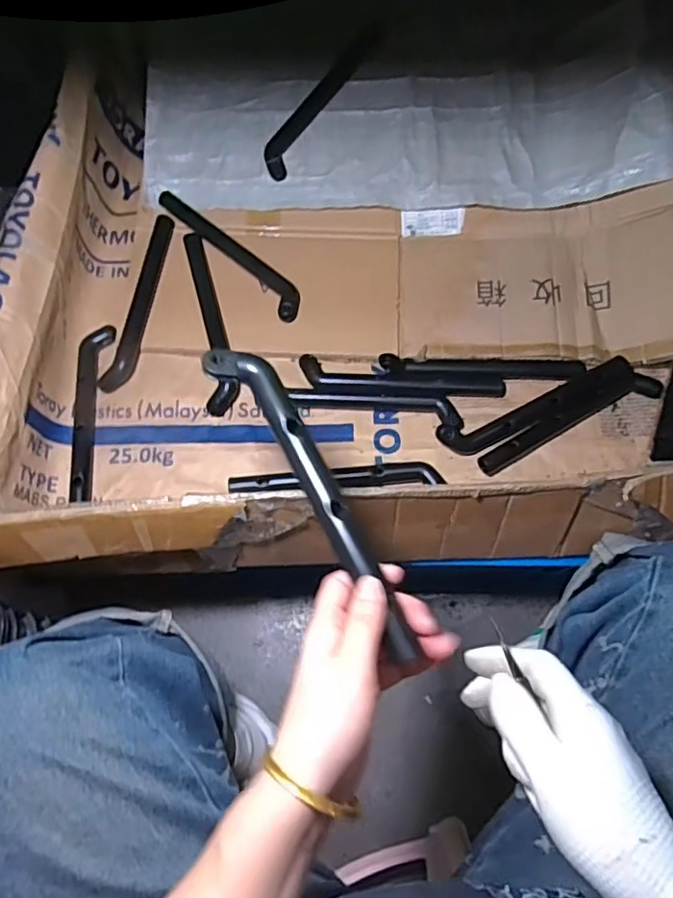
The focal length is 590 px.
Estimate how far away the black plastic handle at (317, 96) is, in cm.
79.8
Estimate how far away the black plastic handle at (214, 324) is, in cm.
74.8
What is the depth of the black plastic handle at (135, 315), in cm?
75.0
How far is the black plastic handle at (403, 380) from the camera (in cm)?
73.1
